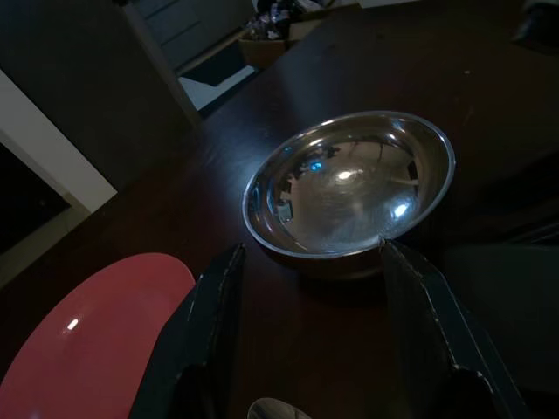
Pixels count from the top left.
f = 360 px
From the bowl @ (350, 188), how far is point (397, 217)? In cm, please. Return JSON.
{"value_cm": 5}
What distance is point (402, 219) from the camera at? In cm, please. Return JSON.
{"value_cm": 28}
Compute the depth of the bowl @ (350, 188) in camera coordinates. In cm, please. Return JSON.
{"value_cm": 31}
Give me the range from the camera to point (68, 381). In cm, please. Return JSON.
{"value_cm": 32}
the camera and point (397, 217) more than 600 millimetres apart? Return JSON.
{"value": false}
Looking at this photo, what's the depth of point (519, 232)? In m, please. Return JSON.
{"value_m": 0.25}
